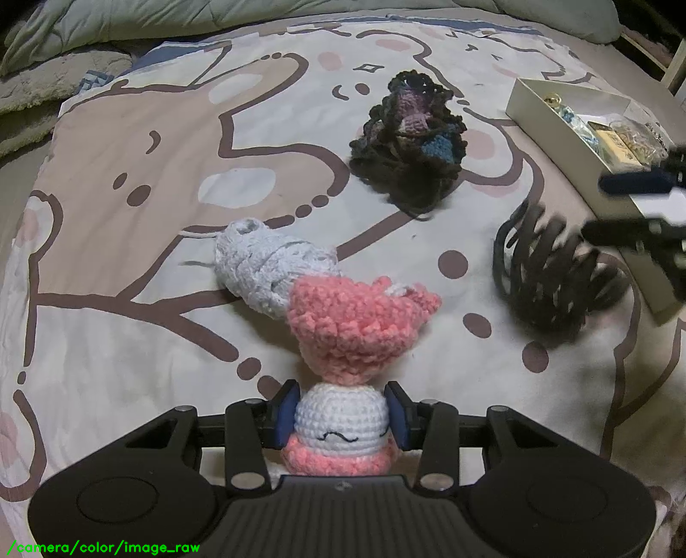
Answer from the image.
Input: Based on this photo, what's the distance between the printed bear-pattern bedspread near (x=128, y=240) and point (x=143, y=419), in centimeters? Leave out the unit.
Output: 14.1
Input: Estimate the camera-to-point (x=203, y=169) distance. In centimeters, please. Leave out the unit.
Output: 23.6
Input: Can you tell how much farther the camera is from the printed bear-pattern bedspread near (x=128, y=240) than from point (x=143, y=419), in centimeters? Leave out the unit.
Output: 4.6
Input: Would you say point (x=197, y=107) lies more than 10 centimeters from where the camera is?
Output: Yes.
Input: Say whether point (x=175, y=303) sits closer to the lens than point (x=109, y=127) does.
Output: Yes.
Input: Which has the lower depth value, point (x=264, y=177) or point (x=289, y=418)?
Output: point (x=289, y=418)
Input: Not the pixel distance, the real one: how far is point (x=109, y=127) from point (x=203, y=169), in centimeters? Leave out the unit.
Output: 19.1
